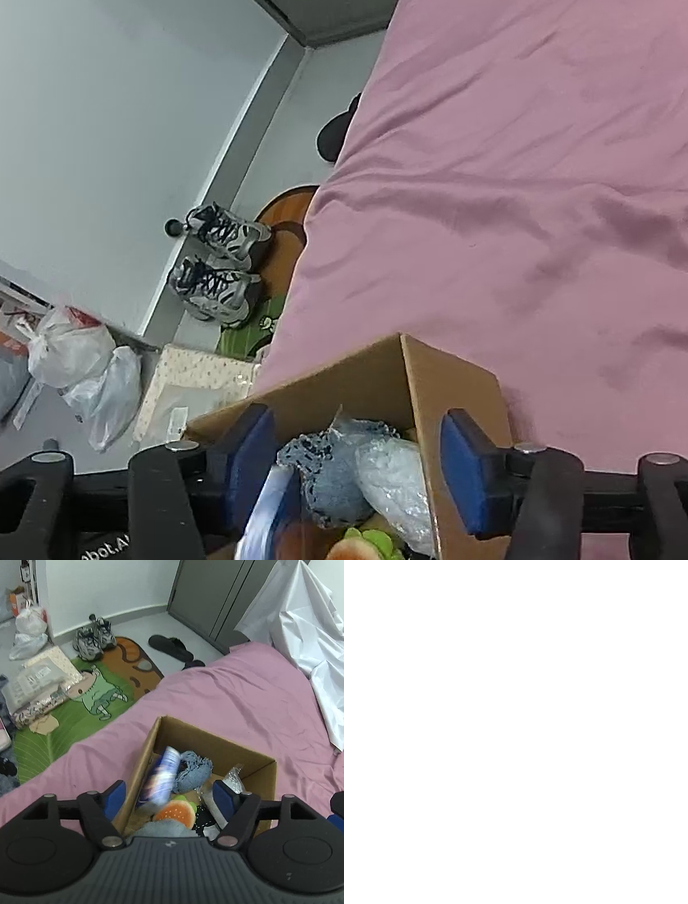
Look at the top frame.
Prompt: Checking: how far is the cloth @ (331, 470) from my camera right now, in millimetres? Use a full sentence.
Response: From where the picture was taken, the cloth @ (331, 470) is about 307 mm away.

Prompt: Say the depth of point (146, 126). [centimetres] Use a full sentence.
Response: In camera coordinates, point (146, 126) has a depth of 131.0 cm.

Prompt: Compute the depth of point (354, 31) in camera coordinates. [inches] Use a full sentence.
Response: Point (354, 31) appears at a camera distance of 57.9 in.

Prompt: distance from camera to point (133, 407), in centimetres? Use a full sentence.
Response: The estimated depth of point (133, 407) from the camera is 129.6 cm.

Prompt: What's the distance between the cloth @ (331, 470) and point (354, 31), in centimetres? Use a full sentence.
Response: Measured in 3D, the distance from the cloth @ (331, 470) to point (354, 31) is 137.3 cm.

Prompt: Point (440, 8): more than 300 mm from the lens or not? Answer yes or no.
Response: yes

